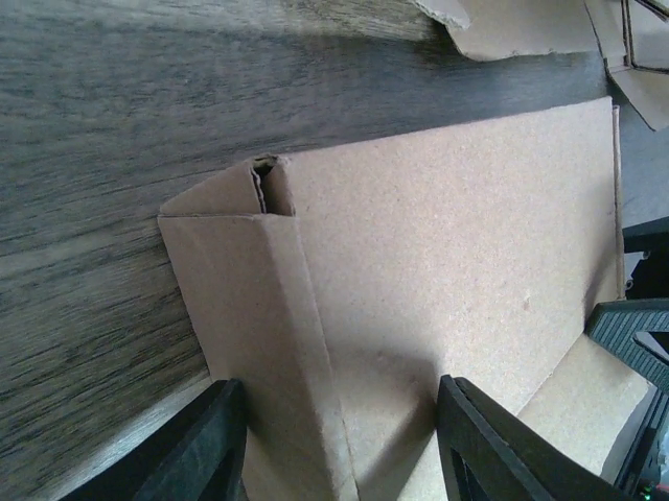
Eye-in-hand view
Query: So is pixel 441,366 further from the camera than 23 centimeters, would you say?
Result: No
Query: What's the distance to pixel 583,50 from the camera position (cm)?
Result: The camera is 23.7 centimeters from pixel 583,50.
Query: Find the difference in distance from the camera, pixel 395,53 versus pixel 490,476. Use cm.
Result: by 9.2 centimeters
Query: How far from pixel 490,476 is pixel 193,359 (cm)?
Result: About 7.6 centimeters, straight-line.
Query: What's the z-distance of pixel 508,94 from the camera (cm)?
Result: Approximately 21.5 centimeters.
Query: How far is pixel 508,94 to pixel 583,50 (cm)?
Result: About 6.7 centimeters.
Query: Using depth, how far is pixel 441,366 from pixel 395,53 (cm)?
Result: Around 11.9 centimeters.
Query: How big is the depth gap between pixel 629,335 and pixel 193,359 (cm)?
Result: Around 5.3 centimeters, I think.
